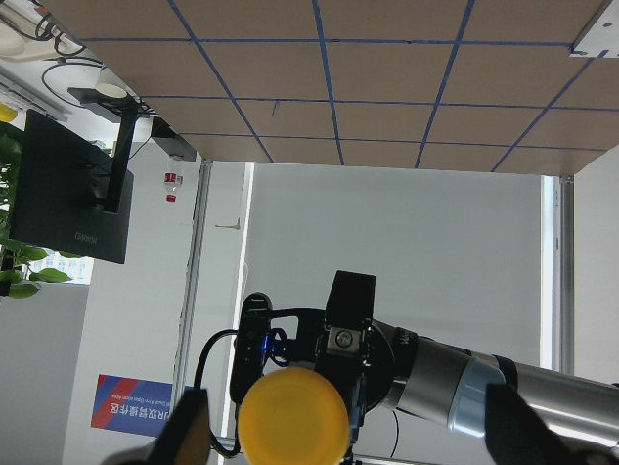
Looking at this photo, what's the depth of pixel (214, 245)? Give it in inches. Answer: It's about 106.8 in away.
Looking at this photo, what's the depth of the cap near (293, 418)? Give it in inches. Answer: It's about 6.5 in away.
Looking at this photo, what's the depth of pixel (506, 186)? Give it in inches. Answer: It's about 101.7 in away.
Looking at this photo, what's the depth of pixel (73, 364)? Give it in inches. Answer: It's about 107.3 in away.
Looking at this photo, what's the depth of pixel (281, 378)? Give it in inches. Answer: It's about 6.8 in away.
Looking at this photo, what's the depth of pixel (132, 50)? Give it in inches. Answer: It's about 35.9 in away.
